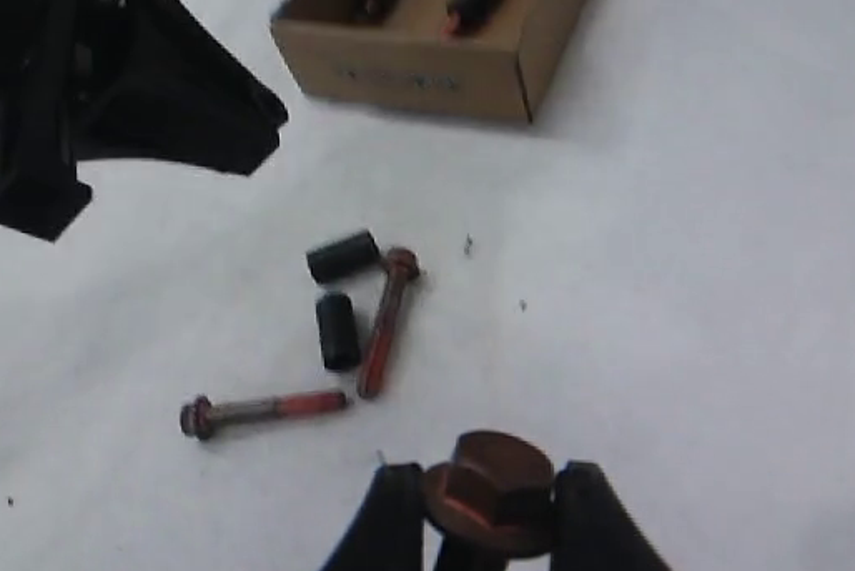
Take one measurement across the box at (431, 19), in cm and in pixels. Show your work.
True size ≈ 17.1 cm
Opposite edges: (271, 19), (578, 19)
Size in pixels = 578 − 271 = 307 px
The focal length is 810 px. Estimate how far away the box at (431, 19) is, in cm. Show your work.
Depth = focal length × true size ÷ size in pixels = 810 × 17.1 ÷ 307 = 45.1 cm
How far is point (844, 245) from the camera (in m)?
0.363
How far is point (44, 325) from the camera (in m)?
0.432
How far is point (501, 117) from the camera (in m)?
0.442
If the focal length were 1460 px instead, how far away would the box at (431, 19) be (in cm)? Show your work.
Depth = focal length × true size ÷ size in pixels = 1460 × 17.1 ÷ 307 = 81.3 cm
